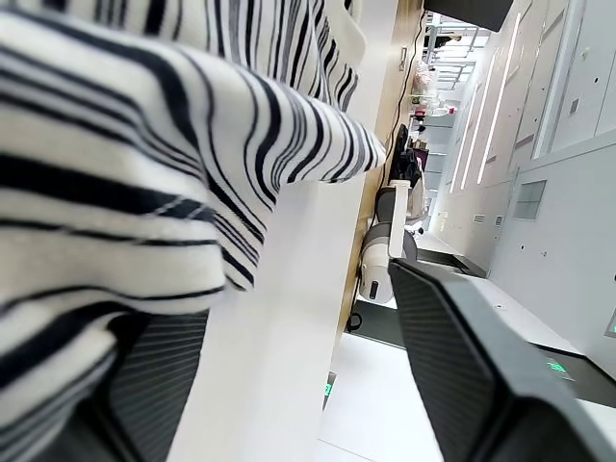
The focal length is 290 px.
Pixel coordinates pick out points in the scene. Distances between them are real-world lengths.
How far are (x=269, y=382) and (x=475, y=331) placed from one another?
0.162 metres

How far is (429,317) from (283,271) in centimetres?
10.7

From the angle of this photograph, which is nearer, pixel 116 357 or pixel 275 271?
pixel 116 357

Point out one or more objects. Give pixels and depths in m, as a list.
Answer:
- sleeve cloth (116, 134): 0.058 m

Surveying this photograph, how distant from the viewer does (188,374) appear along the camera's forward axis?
3.33 inches

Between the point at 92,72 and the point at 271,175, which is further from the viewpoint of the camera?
the point at 271,175

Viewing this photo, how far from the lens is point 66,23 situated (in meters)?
0.049

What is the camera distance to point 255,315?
15.0 centimetres

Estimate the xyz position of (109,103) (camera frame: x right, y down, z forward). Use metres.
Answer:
(-0.038, -0.028, 0.056)

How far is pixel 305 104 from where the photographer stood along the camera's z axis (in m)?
0.099

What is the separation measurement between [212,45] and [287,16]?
41mm

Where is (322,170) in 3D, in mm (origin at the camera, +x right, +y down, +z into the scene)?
(7, -35, 130)

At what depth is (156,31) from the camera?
2.52 inches

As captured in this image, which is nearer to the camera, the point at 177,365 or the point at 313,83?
the point at 177,365

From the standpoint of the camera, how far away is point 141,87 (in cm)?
6.0

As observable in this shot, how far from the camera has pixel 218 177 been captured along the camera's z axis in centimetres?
9.0

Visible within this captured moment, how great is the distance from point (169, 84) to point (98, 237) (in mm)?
36

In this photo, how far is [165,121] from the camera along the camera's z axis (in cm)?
6.7
